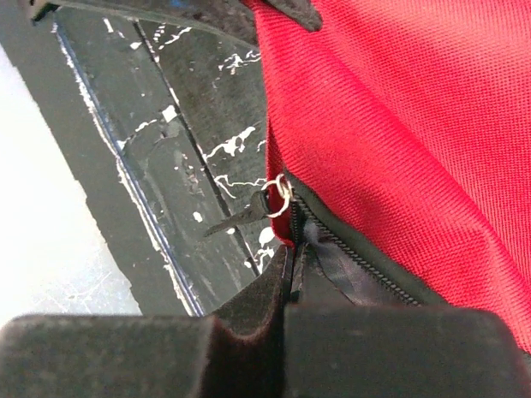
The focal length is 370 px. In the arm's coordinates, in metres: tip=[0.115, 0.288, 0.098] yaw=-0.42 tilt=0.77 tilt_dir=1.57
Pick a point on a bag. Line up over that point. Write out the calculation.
Bag: pixel (472, 145)
Going straight down, the gripper lands at: (352, 214)
Gap right in the picture ≈ 0.063 m
Gap up in the picture ≈ 0.042 m
Picture right, in the arm's axes = (cos(yaw), sin(yaw)) = (cos(-0.42), sin(-0.42)) = (0.913, -0.408)
Picture up, in the arm's axes = (-sin(yaw), cos(yaw)) = (0.408, 0.913)
Move = gap right * picture right + gap up * picture up = 0.063 * (0.913, -0.408) + 0.042 * (0.408, 0.913) = (0.075, 0.013) m
Target = tip + move = (0.115, 0.288) + (0.075, 0.013) = (0.190, 0.301) m
Length of the move = sqrt(0.075^2 + 0.013^2) = 0.076 m
Already lined up (within 0.02 m)? 0.076 >= 0.02, so no
